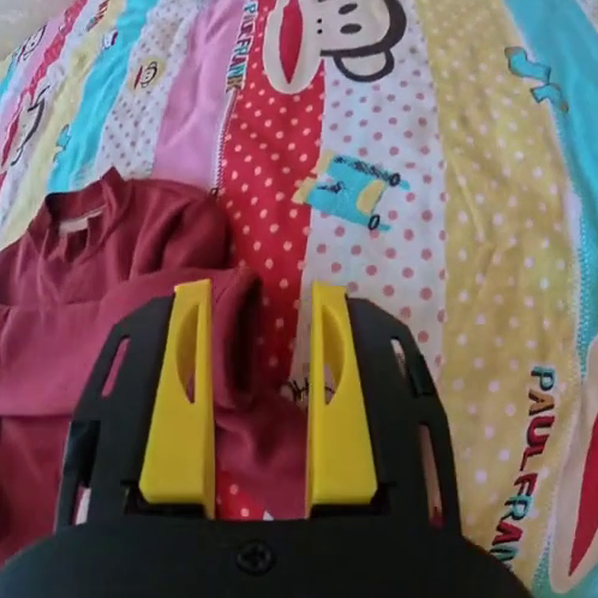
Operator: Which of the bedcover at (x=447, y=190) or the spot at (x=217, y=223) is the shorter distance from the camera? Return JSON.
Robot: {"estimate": "bedcover at (x=447, y=190)"}
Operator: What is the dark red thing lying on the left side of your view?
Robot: It is a dark red long-sleeved top.
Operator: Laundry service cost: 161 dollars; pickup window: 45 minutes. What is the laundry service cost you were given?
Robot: The laundry service cost is 161 dollars.
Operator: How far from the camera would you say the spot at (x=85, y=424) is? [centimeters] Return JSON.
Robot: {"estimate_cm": 6.5}
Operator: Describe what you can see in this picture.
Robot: My black and yellow gripper is held over a dark red garment lying on a colourful striped fabric with polka dots, cartoon monkey faces and lettering.
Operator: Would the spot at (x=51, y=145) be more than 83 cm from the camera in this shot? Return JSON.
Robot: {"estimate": false}
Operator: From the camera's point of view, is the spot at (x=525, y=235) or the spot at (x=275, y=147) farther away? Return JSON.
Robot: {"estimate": "spot at (x=275, y=147)"}
